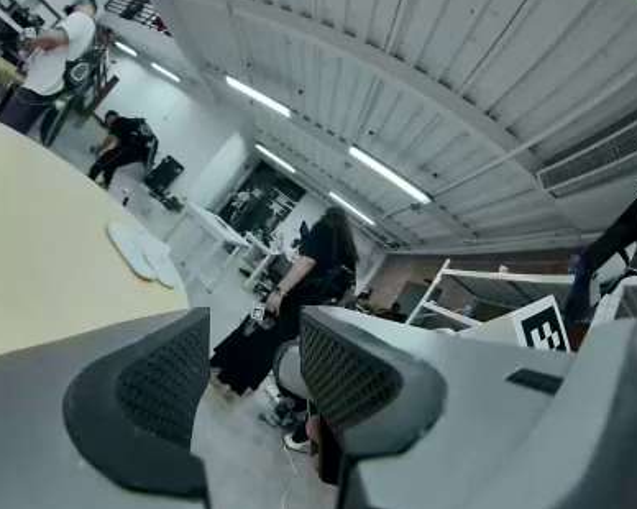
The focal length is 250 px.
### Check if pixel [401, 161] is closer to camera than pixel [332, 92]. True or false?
false

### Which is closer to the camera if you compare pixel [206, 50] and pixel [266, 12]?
pixel [266, 12]

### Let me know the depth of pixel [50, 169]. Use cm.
50 cm

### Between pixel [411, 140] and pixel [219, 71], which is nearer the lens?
pixel [411, 140]

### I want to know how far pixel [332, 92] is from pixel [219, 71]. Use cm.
272 cm

